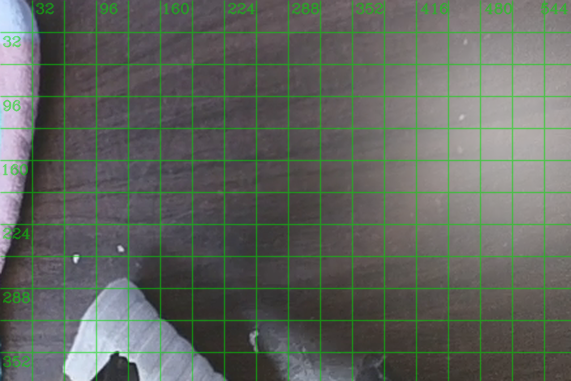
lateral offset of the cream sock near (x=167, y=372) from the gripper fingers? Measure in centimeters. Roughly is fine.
Left 2 cm
